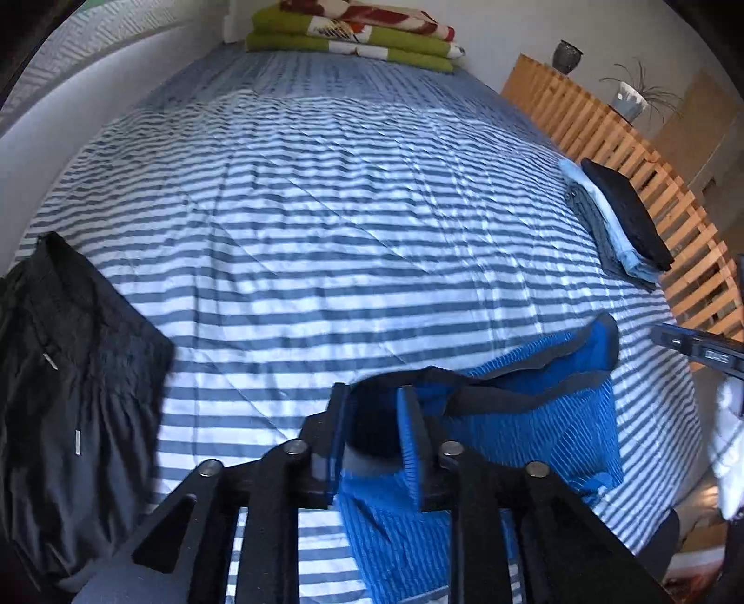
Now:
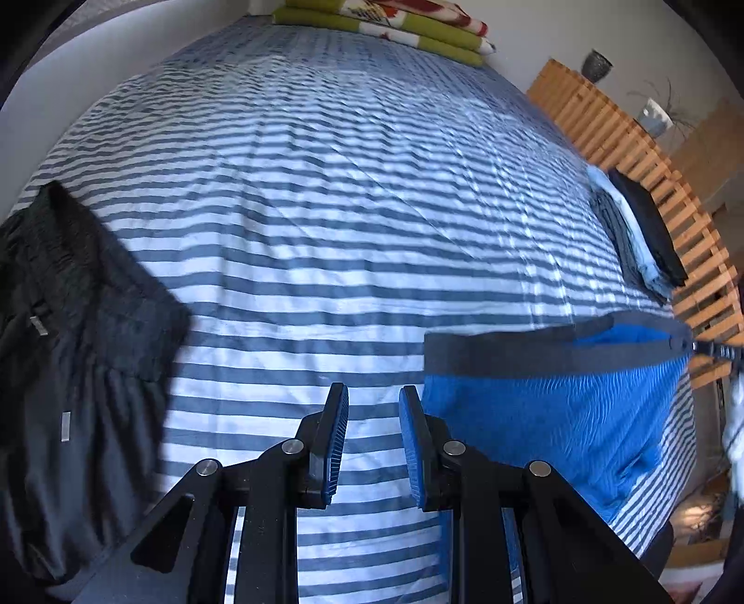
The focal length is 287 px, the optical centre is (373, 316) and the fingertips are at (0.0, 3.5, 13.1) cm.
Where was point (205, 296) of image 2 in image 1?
[184, 330]
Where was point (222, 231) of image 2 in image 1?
[195, 273]
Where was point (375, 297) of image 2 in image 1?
[326, 320]
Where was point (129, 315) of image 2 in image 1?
[123, 350]
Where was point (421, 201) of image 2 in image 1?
[375, 223]
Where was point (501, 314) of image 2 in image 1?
[454, 324]
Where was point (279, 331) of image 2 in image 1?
[245, 356]
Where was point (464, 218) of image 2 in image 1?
[419, 233]
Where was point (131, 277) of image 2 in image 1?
[123, 317]
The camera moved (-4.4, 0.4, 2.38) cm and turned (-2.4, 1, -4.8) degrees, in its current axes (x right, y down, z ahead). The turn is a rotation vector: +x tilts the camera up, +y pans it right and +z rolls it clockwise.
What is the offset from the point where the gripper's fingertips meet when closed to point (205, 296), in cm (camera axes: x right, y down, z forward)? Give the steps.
Match in image 1: (184, 330)
Lens distortion: too large to triangulate
Depth by eye ≈ 17.1 cm
Right of the camera ≈ -11.4 cm
Down from the camera ≈ -1.4 cm
Offset = (right, down, depth) - fingertips = (-11.4, -1.4, 17.1) - (0.0, 3.5, 13.1) = (-11.4, -4.9, 4.0) cm
Would closing now pinch that exact spot? no
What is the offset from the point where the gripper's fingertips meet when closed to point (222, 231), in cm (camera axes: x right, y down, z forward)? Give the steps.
Match in image 1: (195, 273)
Lens distortion: too large to triangulate
Depth by eye ≈ 19.2 cm
Right of the camera ≈ -11.7 cm
Down from the camera ≈ -6.6 cm
Offset = (right, down, depth) - fingertips = (-11.7, -6.6, 19.2) - (0.0, 3.5, 13.1) = (-11.7, -10.1, 6.1) cm
Would closing now pinch that exact spot? no
